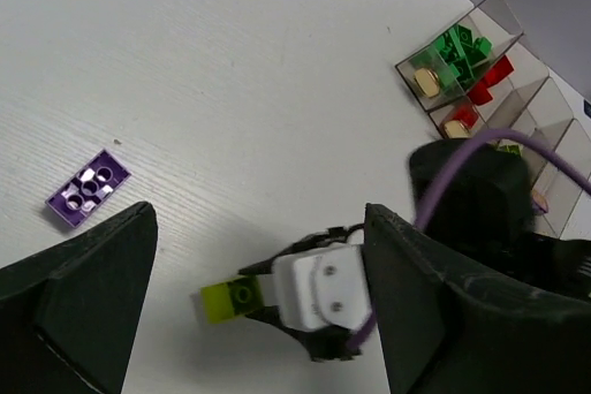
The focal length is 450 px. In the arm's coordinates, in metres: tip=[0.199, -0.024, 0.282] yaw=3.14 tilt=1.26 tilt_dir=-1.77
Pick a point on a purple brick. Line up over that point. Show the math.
Purple brick: pixel (100, 177)
Where the gripper would land: (99, 272)
Error right in the picture: about -0.011 m
Error up in the picture: about 0.076 m
Picture right, in the arm's axes = (cos(yaw), sin(yaw)) = (cos(3.14), sin(3.14)) = (-1.000, 0.002)
Picture up, in the arm's axes = (-sin(yaw), cos(yaw)) = (-0.002, -1.000)
Move = error right * picture right + error up * picture up = -0.011 * (-1.000, 0.002) + 0.076 * (-0.002, -1.000) = (0.011, -0.076) m
Goal = tip + move = (0.199, -0.024) + (0.011, -0.076) = (0.210, -0.100) m
Length of the move = sqrt(0.011^2 + (-0.076)^2) = 0.077 m
Lined up before the move (within 0.02 m)? 0.077 >= 0.02, so no
